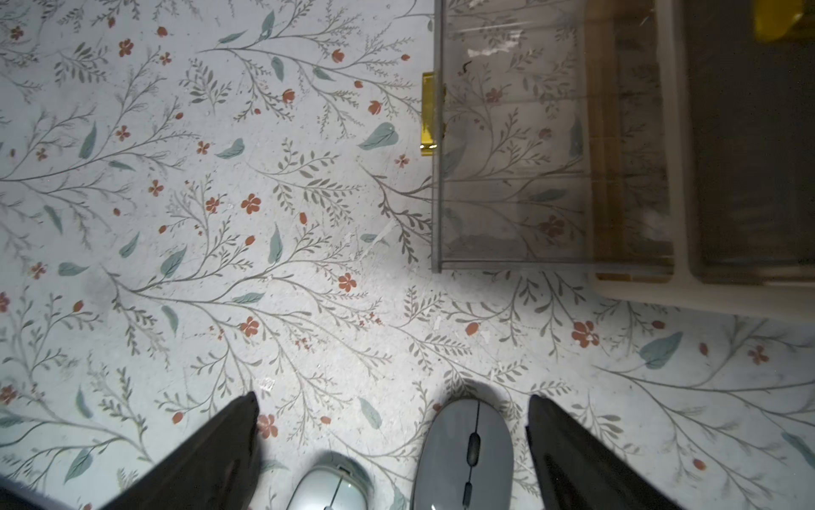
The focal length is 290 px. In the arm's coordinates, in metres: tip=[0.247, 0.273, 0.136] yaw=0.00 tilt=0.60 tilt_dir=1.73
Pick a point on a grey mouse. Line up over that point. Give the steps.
Grey mouse: pixel (465, 461)
Spot straight below the gripper: (414, 344)
Gap right in the image ≈ 0.034 m
Gap up in the image ≈ -0.063 m
Image right, in the arm's axes = (cos(yaw), sin(yaw)) = (cos(0.00), sin(0.00)) = (1.000, 0.000)
Image up, in the arm's axes = (-sin(yaw), cos(yaw)) = (0.000, 1.000)
Move = gap right × image right + gap up × image up = 0.034 × (1.000, 0.000) + (-0.063) × (0.000, 1.000) = (0.034, -0.063) m
Goal = tip + move = (0.247, 0.273) + (0.034, -0.063) = (0.281, 0.210) m
Length of the move = √(0.034² + (-0.063)²) = 0.072 m
Lined up before the move (within 0.02 m)? 0.072 ≥ 0.02, so no
